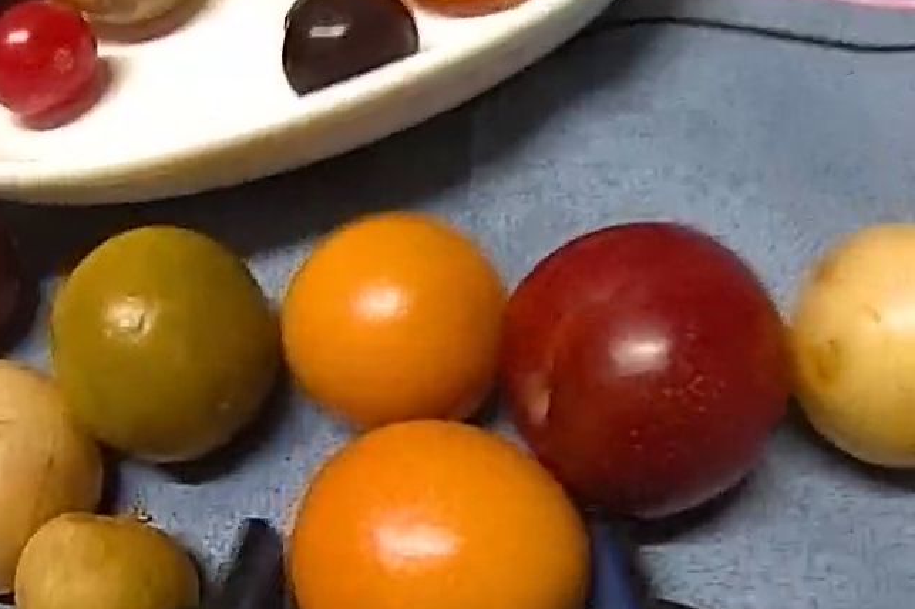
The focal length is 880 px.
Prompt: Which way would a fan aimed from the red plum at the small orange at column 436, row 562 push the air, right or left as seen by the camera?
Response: Left.

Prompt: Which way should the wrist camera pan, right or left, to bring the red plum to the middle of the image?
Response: Right.

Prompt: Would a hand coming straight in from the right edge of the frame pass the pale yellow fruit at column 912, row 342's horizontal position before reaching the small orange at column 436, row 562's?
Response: Yes.

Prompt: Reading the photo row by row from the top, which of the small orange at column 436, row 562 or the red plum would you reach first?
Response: The red plum.

